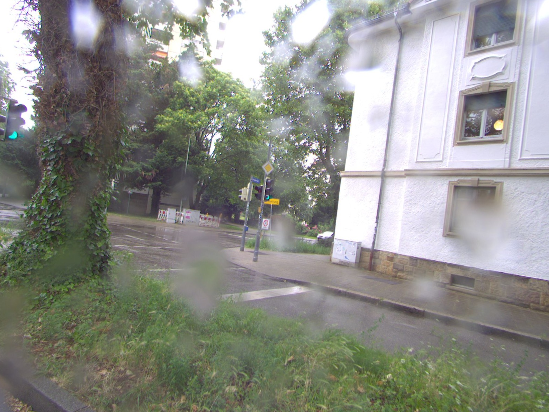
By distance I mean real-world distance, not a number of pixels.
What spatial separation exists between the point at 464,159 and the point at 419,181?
61.2 inches

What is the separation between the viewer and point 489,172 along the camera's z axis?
10.9m

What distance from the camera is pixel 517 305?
9986 mm

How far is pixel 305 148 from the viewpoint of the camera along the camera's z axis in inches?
865

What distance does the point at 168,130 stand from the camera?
105ft

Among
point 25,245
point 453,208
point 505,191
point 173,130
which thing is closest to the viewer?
point 25,245

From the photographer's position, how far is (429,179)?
12.2 m

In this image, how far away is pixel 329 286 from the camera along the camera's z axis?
9247mm

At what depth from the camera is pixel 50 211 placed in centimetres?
2644

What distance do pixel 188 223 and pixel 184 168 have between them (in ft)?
17.5

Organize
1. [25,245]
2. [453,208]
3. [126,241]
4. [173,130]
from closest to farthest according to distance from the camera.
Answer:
[25,245]
[453,208]
[126,241]
[173,130]

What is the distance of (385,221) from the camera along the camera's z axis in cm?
1351

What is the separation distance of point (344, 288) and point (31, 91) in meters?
8.51

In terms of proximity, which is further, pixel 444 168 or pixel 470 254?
pixel 444 168

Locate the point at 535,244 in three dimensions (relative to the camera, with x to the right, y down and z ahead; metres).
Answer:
(7.45, 1.08, 9.99)

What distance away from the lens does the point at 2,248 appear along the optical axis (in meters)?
7.67

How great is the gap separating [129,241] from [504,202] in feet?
43.7

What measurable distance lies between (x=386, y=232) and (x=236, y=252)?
258 inches

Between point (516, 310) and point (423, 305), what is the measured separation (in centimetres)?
302

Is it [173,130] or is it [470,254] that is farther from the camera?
[173,130]

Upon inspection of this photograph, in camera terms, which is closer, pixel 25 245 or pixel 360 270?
pixel 25 245

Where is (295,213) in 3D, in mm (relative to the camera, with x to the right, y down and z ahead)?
(4257, 1388, 70152)

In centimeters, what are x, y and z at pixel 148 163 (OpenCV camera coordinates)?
(-1214, -388, 3224)
